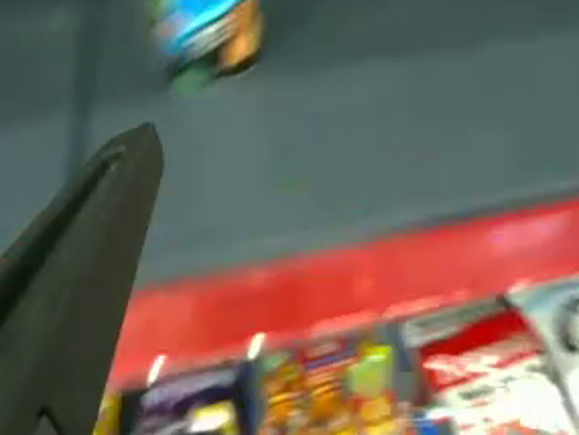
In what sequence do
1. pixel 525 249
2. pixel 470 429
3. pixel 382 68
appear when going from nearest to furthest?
pixel 525 249 < pixel 382 68 < pixel 470 429

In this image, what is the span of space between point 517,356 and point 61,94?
47.5 cm

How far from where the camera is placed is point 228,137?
368 mm

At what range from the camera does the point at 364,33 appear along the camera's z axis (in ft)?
1.41

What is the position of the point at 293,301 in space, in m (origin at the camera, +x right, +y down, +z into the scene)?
(0.003, 0.038, 0.307)

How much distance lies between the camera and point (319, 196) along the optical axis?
327 mm

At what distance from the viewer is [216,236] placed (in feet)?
1.04

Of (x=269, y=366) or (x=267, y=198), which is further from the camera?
(x=269, y=366)

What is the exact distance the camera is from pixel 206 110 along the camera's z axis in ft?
1.27

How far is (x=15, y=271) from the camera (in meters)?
0.09

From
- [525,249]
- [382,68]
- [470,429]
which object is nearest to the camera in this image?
[525,249]

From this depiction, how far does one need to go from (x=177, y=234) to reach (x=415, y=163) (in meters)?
0.12

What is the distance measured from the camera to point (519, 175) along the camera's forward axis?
321 millimetres

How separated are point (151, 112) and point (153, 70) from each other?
0.143ft

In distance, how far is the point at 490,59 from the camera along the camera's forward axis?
395 millimetres

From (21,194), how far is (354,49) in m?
0.21

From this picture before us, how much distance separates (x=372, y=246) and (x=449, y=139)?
0.277 ft

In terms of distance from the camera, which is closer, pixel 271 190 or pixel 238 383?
pixel 271 190

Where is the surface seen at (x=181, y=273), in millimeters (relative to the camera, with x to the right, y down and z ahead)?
(-46, 25, 304)

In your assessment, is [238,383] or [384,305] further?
[238,383]

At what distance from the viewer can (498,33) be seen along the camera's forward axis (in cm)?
41.4

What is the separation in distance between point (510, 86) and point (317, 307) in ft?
0.58

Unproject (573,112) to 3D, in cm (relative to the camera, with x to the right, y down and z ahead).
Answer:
(15.8, -5.8, 35.2)
